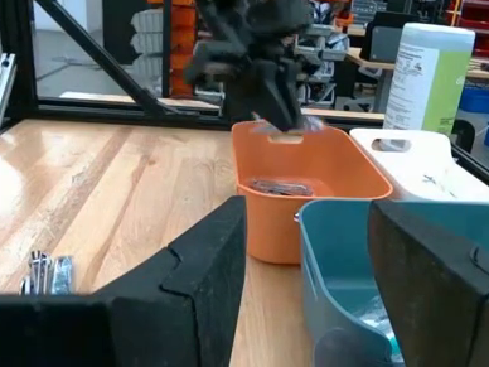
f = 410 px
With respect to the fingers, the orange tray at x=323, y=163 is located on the right.
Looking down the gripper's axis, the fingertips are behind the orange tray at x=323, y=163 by 402 mm.
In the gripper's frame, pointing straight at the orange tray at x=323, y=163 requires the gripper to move down.
